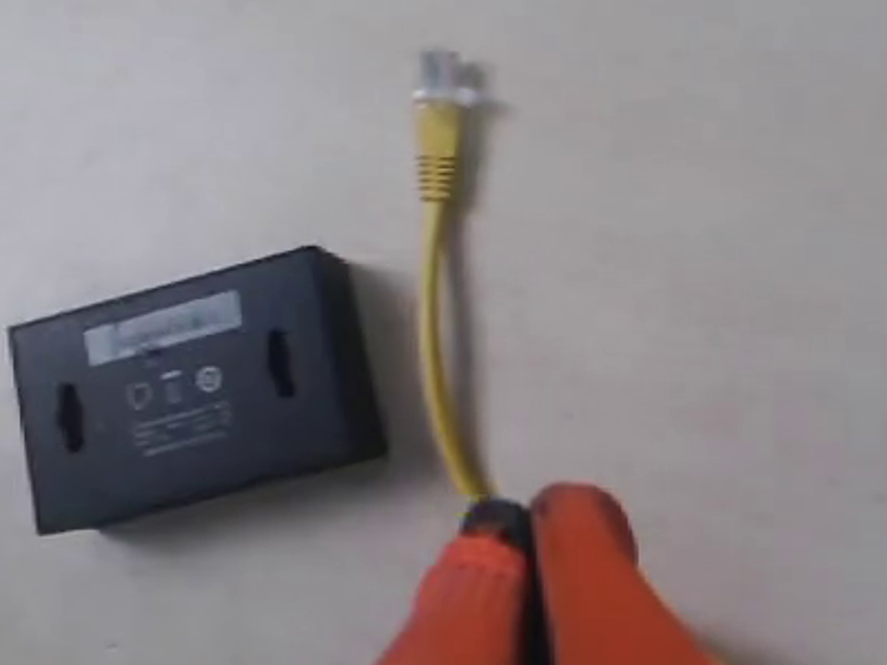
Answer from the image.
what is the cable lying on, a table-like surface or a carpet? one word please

table

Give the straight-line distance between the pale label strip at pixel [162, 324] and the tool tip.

6.9 inches.

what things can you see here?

a black box with a label, a yellow cable with a clear plug, and orange gripper fingers.

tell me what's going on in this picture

an orange gripper is at a yellow cable with a clear plug on its end, beside a black box on a pale surface.

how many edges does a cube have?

a cube has 12 edges.

